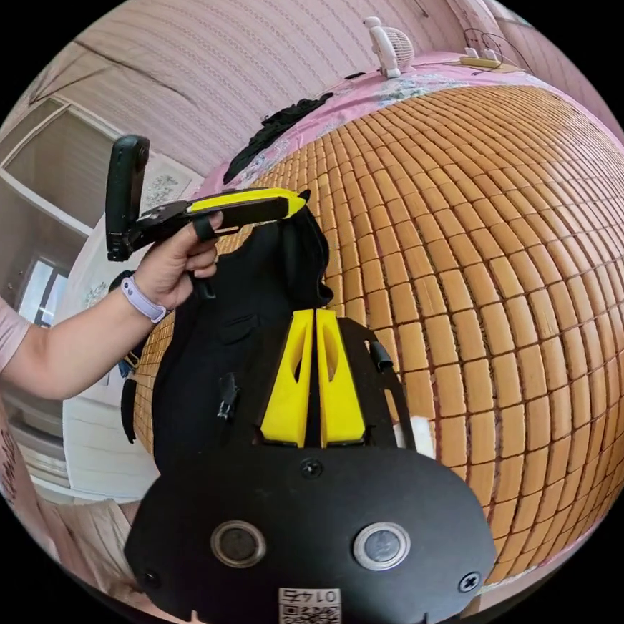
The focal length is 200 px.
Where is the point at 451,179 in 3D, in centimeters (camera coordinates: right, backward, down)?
(17.1, -17.7, -16.1)

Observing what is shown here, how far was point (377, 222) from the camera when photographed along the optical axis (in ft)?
0.714

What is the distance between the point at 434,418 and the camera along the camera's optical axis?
12.2 centimetres

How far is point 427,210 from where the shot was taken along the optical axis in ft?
0.603

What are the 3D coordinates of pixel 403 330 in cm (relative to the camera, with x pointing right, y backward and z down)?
(7.8, -16.0, 1.5)

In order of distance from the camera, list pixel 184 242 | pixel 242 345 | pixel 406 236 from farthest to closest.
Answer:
pixel 242 345 > pixel 406 236 > pixel 184 242

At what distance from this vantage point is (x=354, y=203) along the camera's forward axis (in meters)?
0.252

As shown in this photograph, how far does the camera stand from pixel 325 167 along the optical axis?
1.098 feet

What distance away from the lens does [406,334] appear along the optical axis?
0.157 meters

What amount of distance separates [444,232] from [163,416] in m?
0.596

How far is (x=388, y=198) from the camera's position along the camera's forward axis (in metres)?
0.220

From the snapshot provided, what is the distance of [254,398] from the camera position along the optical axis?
0.219 ft

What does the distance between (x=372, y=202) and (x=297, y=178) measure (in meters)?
0.238

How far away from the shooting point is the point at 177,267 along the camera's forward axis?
6.60 inches

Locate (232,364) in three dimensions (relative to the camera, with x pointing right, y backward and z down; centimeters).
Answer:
(-11.7, -27.6, 7.7)

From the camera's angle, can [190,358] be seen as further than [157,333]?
No

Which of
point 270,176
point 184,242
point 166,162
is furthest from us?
point 166,162

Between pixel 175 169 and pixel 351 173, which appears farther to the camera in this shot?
pixel 175 169

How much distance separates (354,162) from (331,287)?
247 mm

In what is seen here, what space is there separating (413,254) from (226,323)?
0.291 metres

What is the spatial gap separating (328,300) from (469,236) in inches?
6.36

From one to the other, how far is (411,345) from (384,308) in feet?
0.141

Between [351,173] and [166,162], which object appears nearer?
[351,173]
